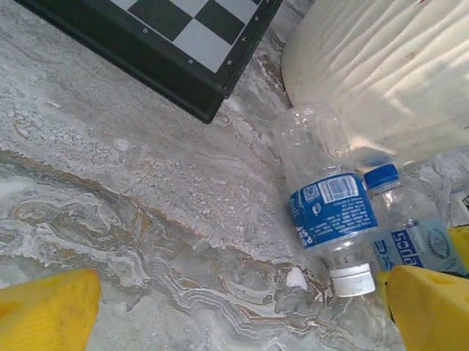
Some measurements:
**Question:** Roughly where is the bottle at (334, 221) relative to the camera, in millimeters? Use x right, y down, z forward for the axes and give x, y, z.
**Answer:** (73, 34, 217)

